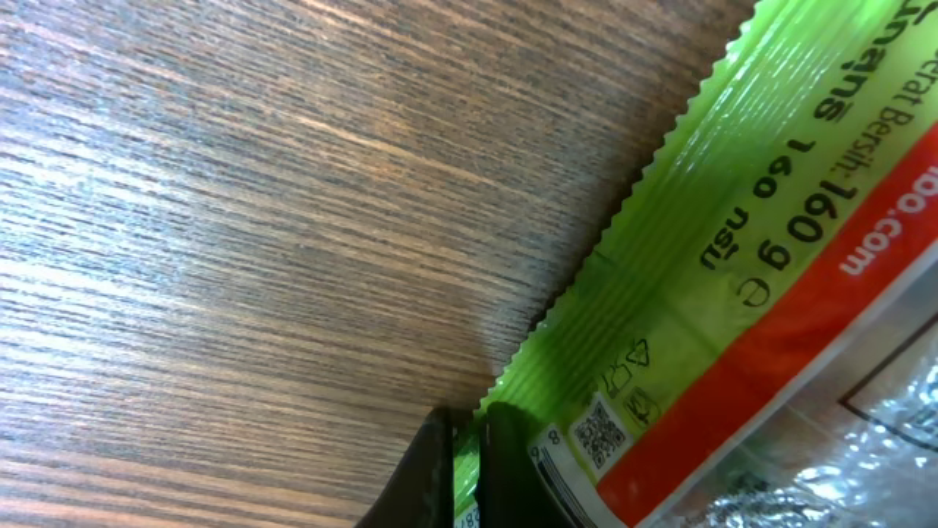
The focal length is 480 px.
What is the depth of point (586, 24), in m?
0.066
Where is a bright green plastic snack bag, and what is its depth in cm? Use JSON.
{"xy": [721, 374], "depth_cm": 6.5}
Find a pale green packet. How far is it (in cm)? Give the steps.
Pixel: (777, 156)
Endpoints: (644, 181), (791, 287)
Apparent size = √((791 - 644)² + (287 - 181)²) = 181 px
True size ≈ 2.6 cm
Distance from the camera = focal length × true size / apparent size = 480 × 2.6 / 181 = 6.9 cm
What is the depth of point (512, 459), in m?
0.071
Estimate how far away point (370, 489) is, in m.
0.101
